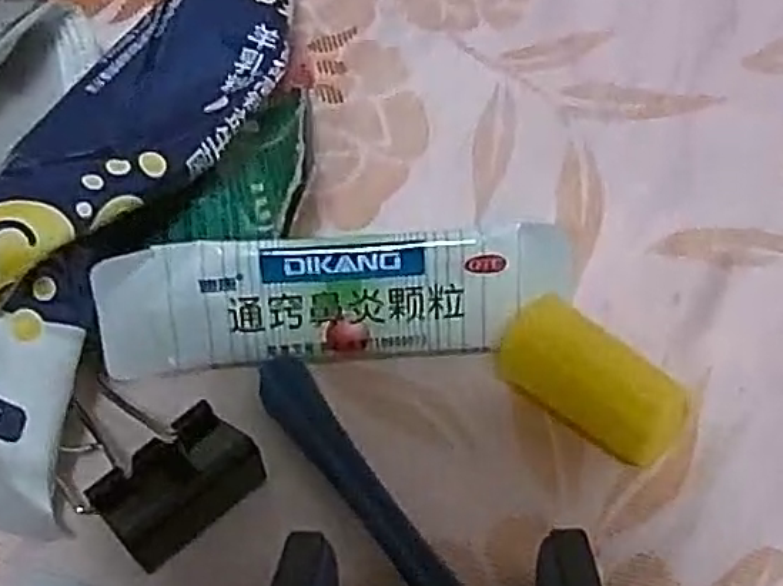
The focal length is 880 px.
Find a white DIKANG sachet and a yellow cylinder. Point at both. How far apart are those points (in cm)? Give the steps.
White DIKANG sachet: at (335, 295), depth ≈ 14.3 cm
Yellow cylinder: at (589, 381), depth ≈ 13.1 cm
Offset in the image plane ≈ 4.2 cm
Depth offset = 14.3 − 13.1 = 1.2 cm
Total distance = √(offset in the image plane² + depth offset²) = √(4.2² + 1.2²) = 4.4 cm
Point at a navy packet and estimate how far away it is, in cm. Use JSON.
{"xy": [103, 184], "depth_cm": 13.4}
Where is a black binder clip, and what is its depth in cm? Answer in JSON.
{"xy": [173, 489], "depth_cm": 12.2}
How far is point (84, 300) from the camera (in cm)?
13.6
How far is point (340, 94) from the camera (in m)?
0.191
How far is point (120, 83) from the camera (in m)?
0.163
